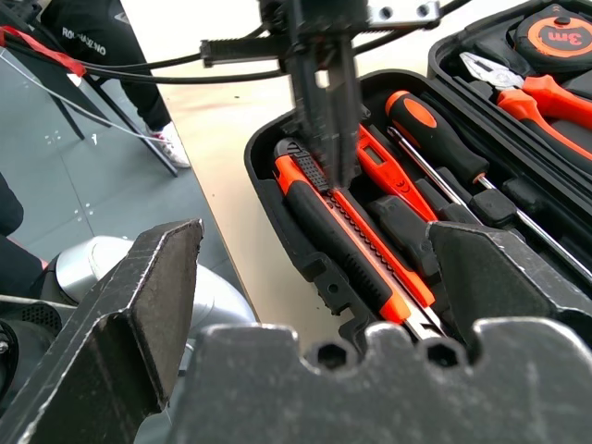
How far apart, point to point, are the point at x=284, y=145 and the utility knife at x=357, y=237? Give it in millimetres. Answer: Looks like 80 millimeters.
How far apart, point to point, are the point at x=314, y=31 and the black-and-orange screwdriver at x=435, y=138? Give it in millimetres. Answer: Looks like 110 millimeters.
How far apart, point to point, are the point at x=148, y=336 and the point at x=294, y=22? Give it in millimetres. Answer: Looks like 146 millimeters.
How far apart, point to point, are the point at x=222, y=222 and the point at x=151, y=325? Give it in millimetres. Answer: Looks like 182 millimeters.
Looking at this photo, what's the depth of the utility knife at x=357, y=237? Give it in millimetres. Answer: I'd say 198 millimeters.
